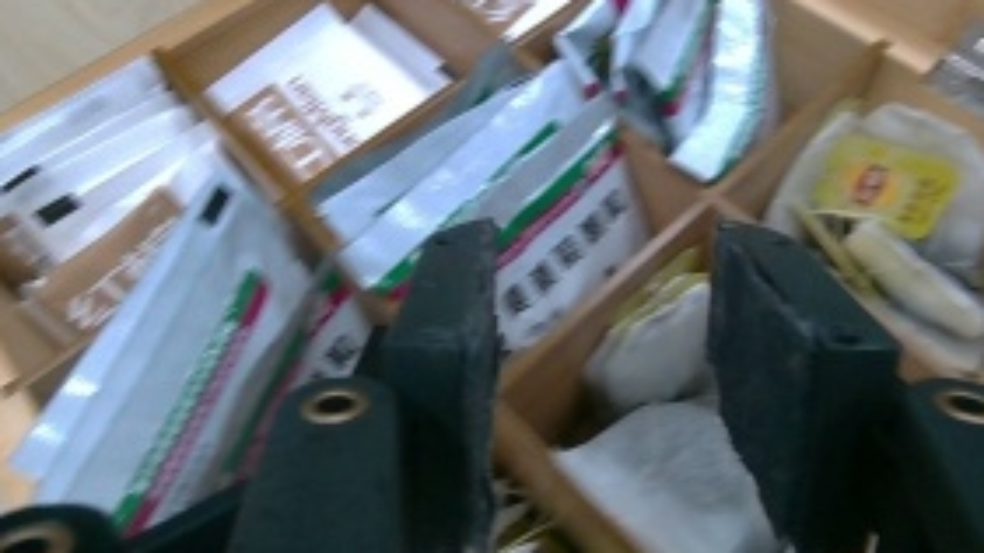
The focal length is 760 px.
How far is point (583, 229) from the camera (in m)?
0.18
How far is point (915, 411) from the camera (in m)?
0.07
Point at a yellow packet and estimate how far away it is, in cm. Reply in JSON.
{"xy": [887, 183], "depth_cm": 20.0}
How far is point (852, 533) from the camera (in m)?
0.07
